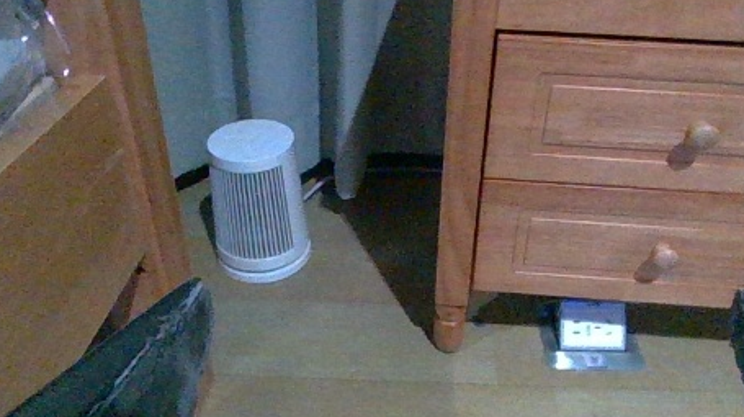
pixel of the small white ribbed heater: 257,198
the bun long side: Not in frame
